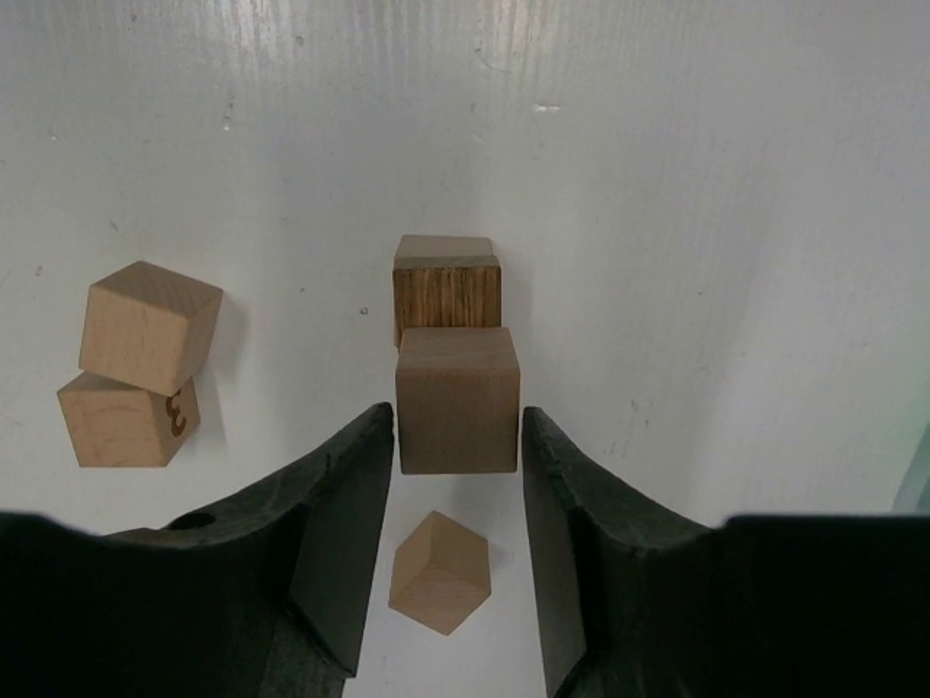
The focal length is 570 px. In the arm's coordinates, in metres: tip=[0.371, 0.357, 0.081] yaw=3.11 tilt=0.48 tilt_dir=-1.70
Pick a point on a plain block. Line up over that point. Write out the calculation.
Plain block: at (446, 277)
Spot straight below the gripper: (456, 416)
Gap right in the image ≈ -0.002 m
Gap up in the image ≈ 0.031 m
Image right, in the arm's axes = (cos(yaw), sin(yaw)) = (cos(3.11), sin(3.11)) = (-1.000, 0.032)
Image up, in the arm's axes = (-sin(yaw), cos(yaw)) = (-0.032, -1.000)
Move = gap right * image right + gap up * image up = -0.002 * (-1.000, 0.032) + 0.031 * (-0.032, -1.000) = (0.001, -0.031) m
Goal = tip + move = (0.371, 0.357) + (0.001, -0.031) = (0.372, 0.326) m
Length of the move = sqrt(0.001^2 + (-0.031)^2) = 0.031 m
Lined up before moving (within 0.02 m)? 0.031 >= 0.02, so no
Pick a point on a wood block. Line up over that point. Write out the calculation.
Wood block: at (441, 580)
Spot straight below the gripper: (456, 416)
Gap right in the image ≈ -0.007 m
Gap up in the image ≈ -0.094 m
Image right, in the arm's axes = (cos(yaw), sin(yaw)) = (cos(3.11), sin(3.11)) = (-1.000, 0.032)
Image up, in the arm's axes = (-sin(yaw), cos(yaw)) = (-0.032, -1.000)
Move = gap right * image right + gap up * image up = -0.007 * (-1.000, 0.032) + (-0.094) * (-0.032, -1.000) = (0.010, 0.094) m
Goal = tip + move = (0.371, 0.357) + (0.010, 0.094) = (0.381, 0.451) m
Length of the move = sqrt(0.010^2 + 0.094^2) = 0.095 m
Lined up before moving (within 0.02 m)? 0.095 >= 0.02, so no
